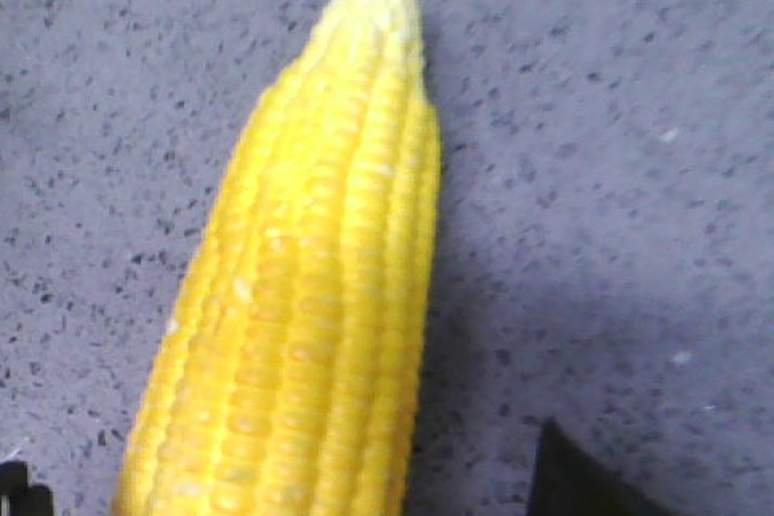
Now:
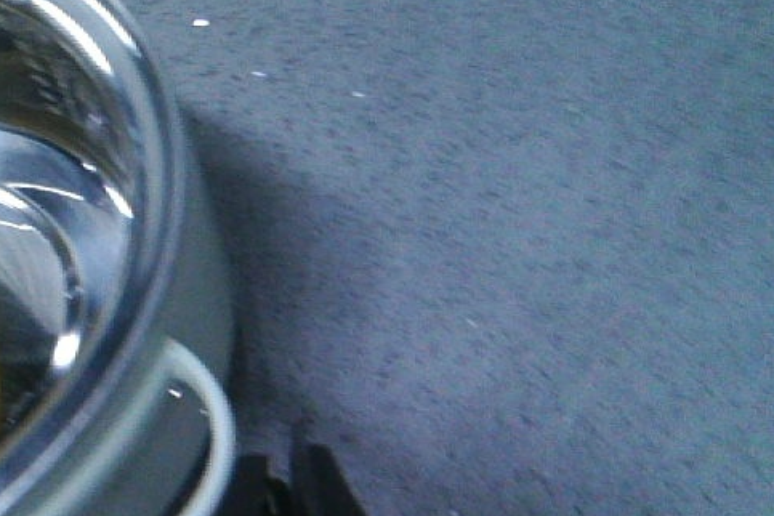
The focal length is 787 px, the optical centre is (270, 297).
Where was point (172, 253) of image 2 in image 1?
out of view
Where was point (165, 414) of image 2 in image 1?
out of view
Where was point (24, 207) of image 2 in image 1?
out of view
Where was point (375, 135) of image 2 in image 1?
out of view
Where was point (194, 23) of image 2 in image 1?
out of view
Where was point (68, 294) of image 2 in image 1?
out of view
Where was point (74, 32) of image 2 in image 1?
out of view
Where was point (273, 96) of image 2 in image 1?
out of view
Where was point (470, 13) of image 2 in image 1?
out of view
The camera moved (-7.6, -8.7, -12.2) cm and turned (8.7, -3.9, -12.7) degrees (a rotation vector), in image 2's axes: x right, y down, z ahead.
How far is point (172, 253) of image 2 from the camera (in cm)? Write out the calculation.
Same point in image 1: out of view, so can't triangulate
Estimated depth: about 20.8 cm
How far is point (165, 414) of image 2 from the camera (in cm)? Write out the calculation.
Same point in image 1: out of view, so can't triangulate
Estimated depth: about 22.2 cm
